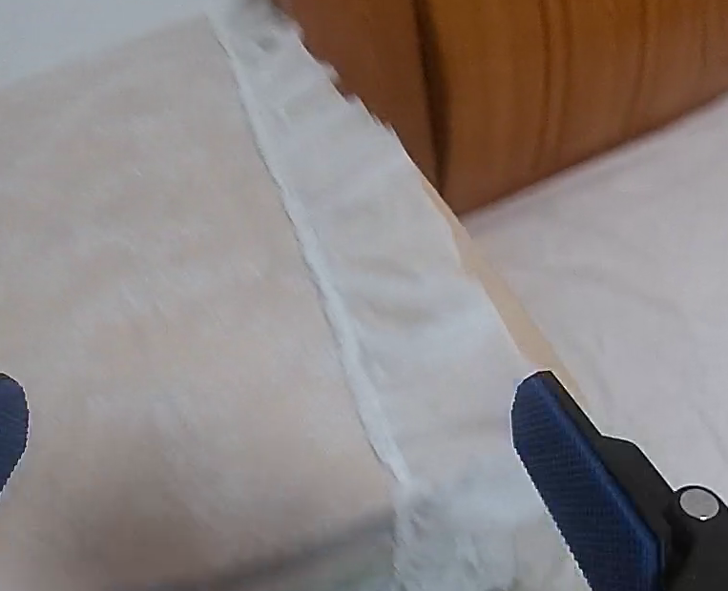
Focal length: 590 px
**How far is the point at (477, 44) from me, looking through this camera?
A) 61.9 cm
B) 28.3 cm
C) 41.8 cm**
A)

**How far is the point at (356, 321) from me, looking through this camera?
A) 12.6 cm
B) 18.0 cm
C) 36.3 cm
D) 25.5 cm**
C)

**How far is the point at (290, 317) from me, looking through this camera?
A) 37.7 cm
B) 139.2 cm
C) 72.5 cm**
A)

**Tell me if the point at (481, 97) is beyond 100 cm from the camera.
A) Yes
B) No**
B)

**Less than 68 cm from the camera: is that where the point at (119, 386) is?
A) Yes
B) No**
A)

